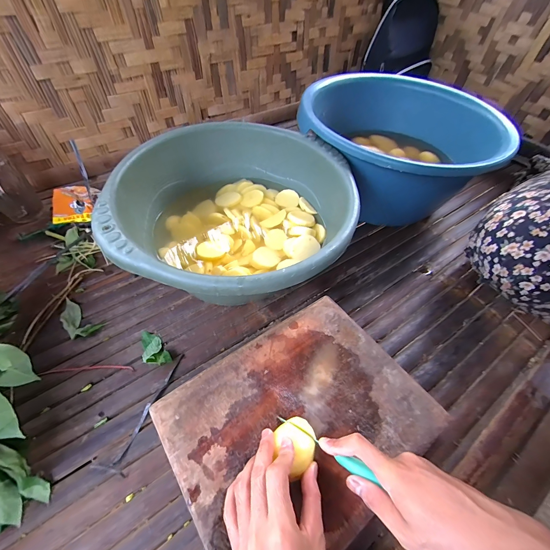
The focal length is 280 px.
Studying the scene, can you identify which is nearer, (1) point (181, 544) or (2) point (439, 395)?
(1) point (181, 544)

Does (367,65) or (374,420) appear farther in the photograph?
(367,65)

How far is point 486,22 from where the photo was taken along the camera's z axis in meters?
0.709

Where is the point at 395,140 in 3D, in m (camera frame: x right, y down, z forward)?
(0.299, -0.334, 0.695)

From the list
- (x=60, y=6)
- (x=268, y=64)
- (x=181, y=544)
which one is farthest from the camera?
(x=268, y=64)

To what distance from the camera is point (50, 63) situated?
0.492 meters

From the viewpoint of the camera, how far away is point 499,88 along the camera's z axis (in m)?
0.754

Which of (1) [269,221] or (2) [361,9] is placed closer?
(1) [269,221]

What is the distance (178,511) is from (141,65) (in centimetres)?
74.4

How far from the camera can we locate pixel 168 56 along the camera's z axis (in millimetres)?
580

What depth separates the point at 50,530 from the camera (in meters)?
0.289

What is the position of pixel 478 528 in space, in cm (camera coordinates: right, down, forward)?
(15.2, 19.0, 21.0)

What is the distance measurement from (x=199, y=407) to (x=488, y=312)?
48.6 centimetres

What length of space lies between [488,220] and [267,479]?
1.431ft

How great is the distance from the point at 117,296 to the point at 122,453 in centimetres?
23.6

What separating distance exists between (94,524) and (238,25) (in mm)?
879

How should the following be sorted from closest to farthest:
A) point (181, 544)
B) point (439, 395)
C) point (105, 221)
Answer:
point (181, 544)
point (105, 221)
point (439, 395)

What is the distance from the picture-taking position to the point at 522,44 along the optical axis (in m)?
0.680

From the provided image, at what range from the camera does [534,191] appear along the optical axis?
39.0 cm

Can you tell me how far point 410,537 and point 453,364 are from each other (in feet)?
0.835

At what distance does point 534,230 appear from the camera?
0.352m

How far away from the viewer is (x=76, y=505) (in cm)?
30.2

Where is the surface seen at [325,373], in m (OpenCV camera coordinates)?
(0.068, 0.133, 0.377)
